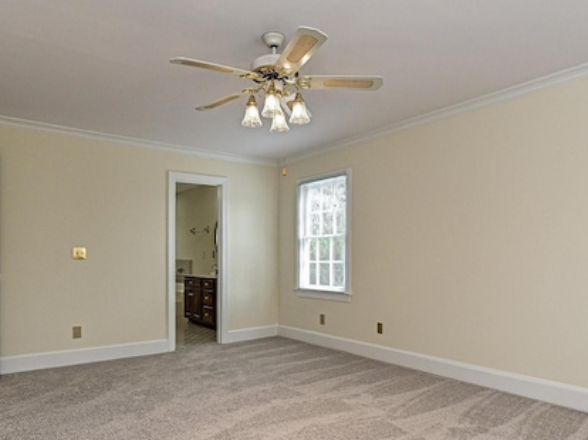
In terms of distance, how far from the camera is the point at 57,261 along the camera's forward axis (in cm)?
513

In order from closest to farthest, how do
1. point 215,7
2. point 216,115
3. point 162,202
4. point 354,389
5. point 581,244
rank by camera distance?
1. point 215,7
2. point 581,244
3. point 354,389
4. point 216,115
5. point 162,202

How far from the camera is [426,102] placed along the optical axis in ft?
13.6

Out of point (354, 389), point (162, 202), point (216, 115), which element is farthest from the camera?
point (162, 202)

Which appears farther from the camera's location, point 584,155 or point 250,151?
point 250,151

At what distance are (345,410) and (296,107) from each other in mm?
2152

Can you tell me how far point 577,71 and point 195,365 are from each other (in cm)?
433

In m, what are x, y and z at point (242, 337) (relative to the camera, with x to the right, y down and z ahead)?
(-0.67, 1.57, 6.20)

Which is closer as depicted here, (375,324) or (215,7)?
(215,7)

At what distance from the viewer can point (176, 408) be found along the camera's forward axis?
354 centimetres

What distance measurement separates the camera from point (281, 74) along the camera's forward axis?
2.74 meters

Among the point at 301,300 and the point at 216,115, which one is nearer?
the point at 216,115

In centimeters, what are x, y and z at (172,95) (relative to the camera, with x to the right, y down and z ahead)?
(-99, -101, 411)

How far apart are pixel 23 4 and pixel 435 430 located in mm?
3433

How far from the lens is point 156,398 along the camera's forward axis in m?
3.80

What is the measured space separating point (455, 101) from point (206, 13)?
7.61 feet

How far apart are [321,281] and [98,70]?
3.45 m

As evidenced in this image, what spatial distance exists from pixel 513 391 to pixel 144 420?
2.85m

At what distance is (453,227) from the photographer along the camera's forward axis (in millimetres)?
4220

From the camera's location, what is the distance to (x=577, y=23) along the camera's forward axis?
8.85ft

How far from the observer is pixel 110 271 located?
17.8 feet

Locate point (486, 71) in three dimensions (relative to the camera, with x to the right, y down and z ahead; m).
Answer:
(1.42, -1.08, 3.42)

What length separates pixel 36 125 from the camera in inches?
201
